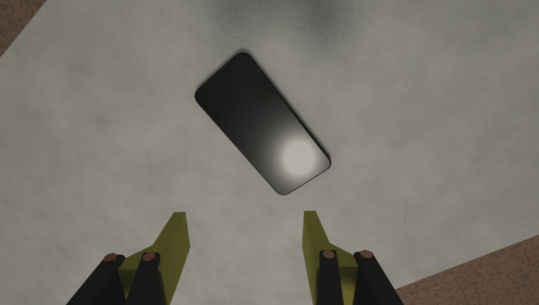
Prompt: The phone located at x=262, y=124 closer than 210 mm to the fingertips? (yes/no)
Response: yes

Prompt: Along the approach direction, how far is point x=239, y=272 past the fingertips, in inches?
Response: 6.9 in or so.

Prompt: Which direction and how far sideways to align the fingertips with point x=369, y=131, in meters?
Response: 0.119 m to the right, approximately.

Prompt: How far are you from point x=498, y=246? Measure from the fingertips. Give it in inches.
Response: Distance is 13.4 in.

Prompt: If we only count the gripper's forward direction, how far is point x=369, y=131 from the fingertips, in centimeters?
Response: 15.4 cm forward.

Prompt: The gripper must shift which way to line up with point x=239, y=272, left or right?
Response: Going by the photo, left.

